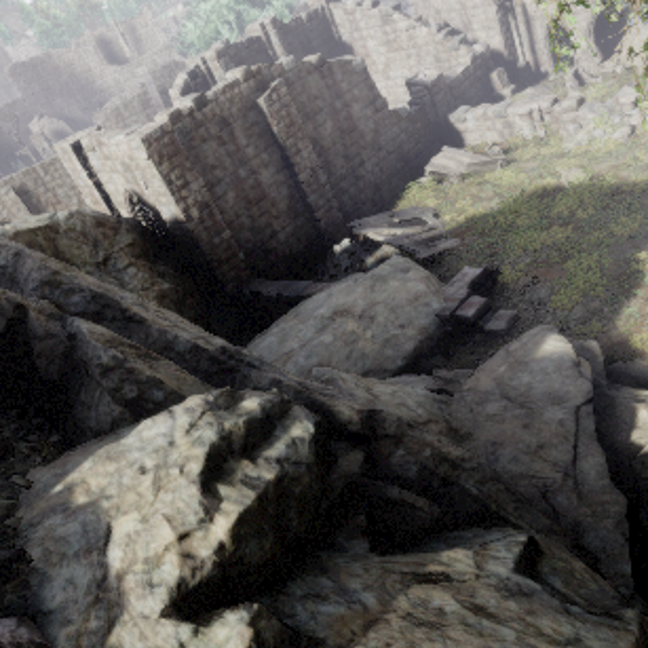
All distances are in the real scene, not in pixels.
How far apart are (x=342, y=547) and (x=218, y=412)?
2.09 meters

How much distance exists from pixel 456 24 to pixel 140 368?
123ft

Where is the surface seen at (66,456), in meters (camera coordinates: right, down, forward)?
(-2.89, 1.54, 8.23)

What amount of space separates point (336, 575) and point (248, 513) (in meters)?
1.02

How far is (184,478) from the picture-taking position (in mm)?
6851

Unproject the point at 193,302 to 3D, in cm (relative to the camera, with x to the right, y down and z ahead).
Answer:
(-430, -69, 2400)

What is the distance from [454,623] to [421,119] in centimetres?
2945

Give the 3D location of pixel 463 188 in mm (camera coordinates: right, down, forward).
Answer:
(5884, -5602, 27760)

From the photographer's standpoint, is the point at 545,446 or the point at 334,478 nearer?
the point at 334,478

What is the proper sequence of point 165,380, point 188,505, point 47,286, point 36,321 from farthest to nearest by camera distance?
point 47,286 > point 36,321 > point 165,380 > point 188,505

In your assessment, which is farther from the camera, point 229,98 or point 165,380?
point 229,98

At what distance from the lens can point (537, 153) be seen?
27443 millimetres

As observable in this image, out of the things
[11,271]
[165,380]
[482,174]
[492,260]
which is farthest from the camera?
[482,174]

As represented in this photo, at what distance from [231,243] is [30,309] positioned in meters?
14.7

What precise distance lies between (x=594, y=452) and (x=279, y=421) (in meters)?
5.44

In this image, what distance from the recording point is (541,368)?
13097 millimetres

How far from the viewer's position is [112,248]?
71.7 feet

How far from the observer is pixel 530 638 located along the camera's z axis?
4.69m

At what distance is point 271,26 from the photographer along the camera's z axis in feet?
120

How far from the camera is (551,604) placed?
16.8ft

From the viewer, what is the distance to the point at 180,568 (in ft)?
19.4

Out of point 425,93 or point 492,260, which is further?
point 425,93

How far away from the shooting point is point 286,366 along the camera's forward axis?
60.9 ft
